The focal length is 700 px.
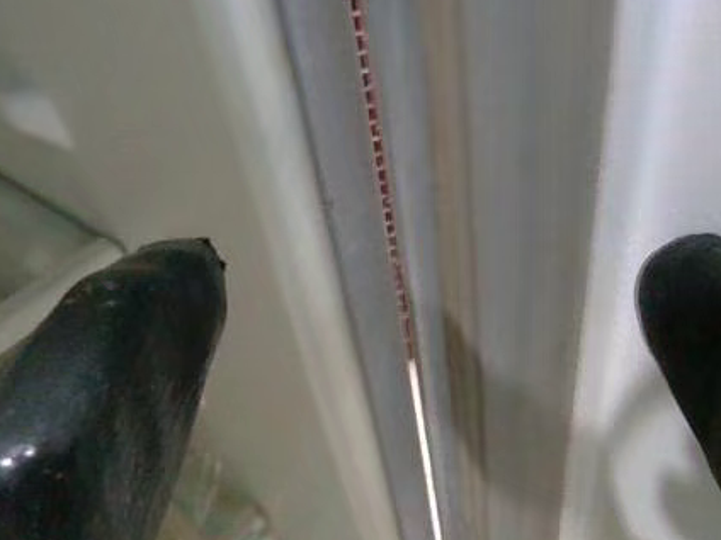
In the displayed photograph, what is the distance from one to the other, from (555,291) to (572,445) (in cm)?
5.3

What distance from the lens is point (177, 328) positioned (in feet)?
0.270

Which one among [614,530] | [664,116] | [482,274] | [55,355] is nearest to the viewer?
[55,355]

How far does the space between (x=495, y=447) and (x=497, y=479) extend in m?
0.018

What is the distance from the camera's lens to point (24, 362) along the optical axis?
0.215ft

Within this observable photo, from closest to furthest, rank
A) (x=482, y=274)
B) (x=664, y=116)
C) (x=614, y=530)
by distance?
(x=664, y=116), (x=482, y=274), (x=614, y=530)

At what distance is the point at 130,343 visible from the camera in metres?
0.070

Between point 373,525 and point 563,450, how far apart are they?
120 mm

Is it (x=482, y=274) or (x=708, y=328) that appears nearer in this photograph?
(x=708, y=328)

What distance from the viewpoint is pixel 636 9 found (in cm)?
8.1

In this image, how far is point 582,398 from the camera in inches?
5.87

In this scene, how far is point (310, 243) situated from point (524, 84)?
2.51 inches

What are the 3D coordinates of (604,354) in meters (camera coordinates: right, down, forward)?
(0.048, 0.016, 0.133)

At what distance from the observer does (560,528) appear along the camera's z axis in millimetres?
200

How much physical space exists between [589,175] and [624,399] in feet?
0.184

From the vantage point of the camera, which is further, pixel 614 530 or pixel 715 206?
pixel 614 530

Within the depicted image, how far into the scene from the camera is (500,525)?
9.29 inches

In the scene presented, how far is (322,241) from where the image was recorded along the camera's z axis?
5.98 inches

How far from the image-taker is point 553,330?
13.8 centimetres

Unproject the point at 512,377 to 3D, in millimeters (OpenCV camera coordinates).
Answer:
(37, 26, 167)

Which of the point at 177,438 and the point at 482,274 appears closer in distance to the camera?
the point at 177,438

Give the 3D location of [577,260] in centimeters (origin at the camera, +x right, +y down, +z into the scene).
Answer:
(3.8, -0.2, 11.8)

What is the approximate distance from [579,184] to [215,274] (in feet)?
0.188
